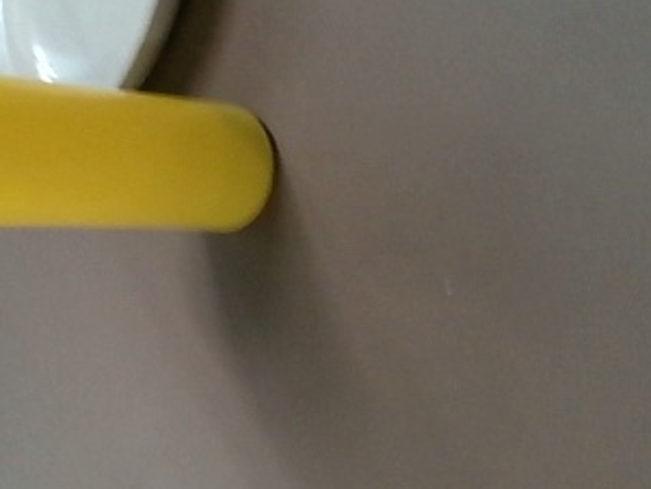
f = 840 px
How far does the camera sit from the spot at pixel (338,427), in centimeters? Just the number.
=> 28
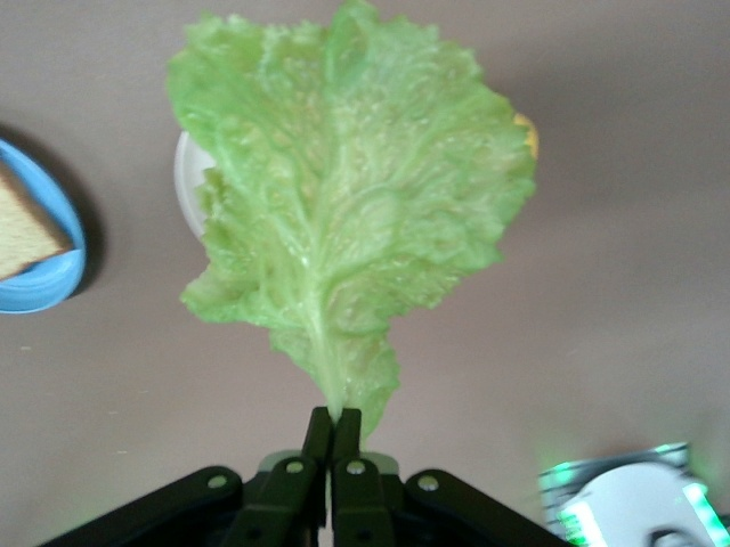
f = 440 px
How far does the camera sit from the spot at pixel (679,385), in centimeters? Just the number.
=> 53
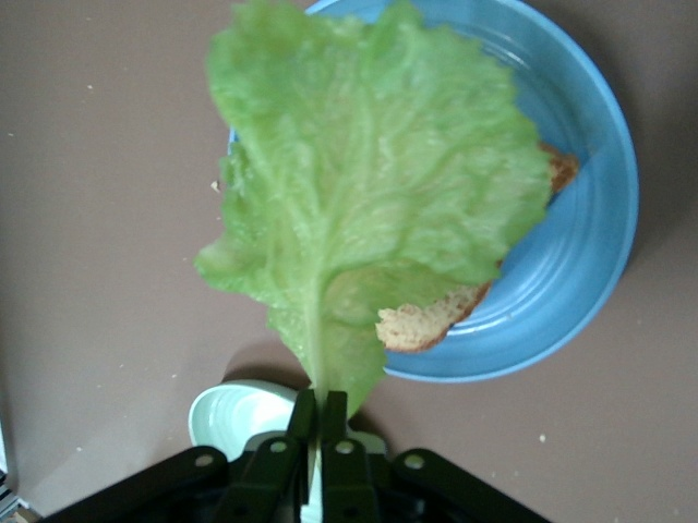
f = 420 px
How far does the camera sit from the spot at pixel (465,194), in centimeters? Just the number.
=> 14
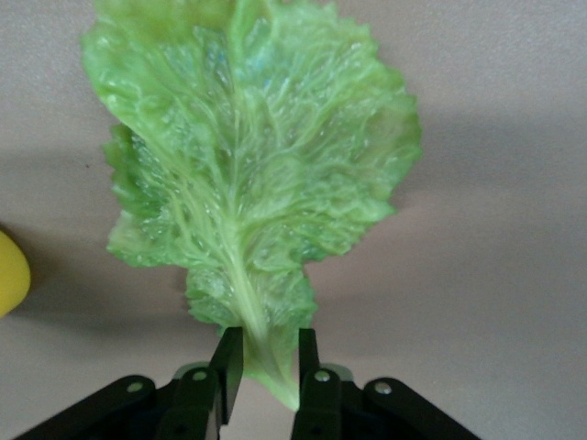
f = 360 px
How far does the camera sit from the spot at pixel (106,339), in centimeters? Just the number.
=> 17
